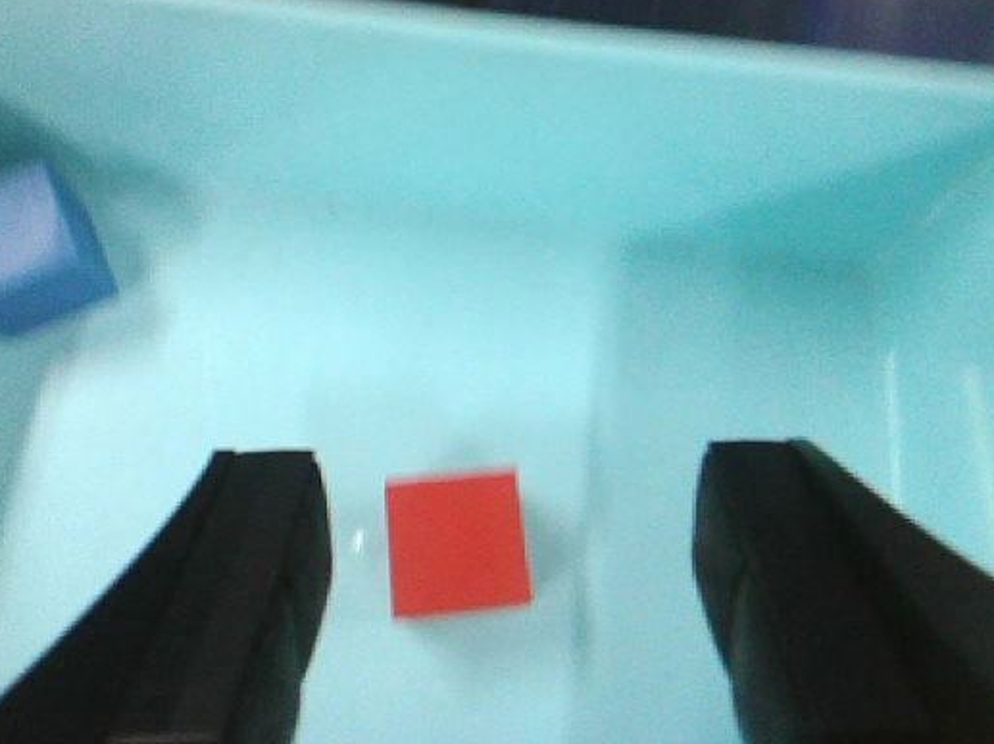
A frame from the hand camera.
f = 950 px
Q: Horizontal position check: is the small blue cube at (x=22, y=254) right or left of the pale blue bin at (x=414, y=239) in the image?
A: Left.
Q: Could you check if the red cube at (x=452, y=523) is to the left or right of the small blue cube at (x=22, y=254) in this image?
A: Right.
Q: Up or down: where is the red cube at (x=452, y=523) in the image relative to the small blue cube at (x=22, y=254)?
A: Down.
Q: To bring the red cube at (x=452, y=523) over to the pale blue bin at (x=414, y=239), does the robot need to move it down or up in the image?
A: Up.
Q: Looking at the gripper camera image, is the red cube at (x=452, y=523) narrower than 2 cm? Yes or no?
A: No.
